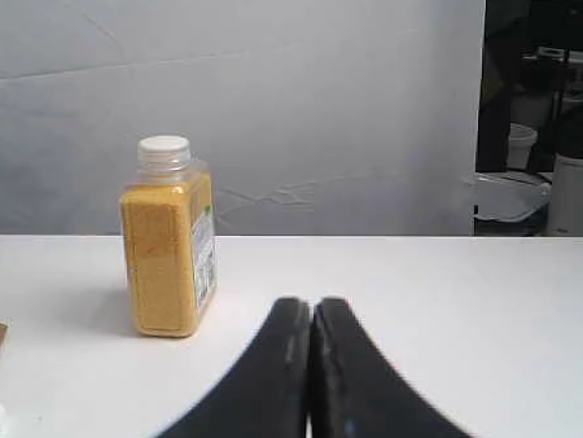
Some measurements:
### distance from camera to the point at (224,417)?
7.5 centimetres

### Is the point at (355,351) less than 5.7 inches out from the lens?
yep

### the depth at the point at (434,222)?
95.7 centimetres

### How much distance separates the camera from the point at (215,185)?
95.4 centimetres

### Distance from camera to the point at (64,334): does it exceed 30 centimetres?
yep

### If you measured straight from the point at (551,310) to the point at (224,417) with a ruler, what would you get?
55.4 centimetres

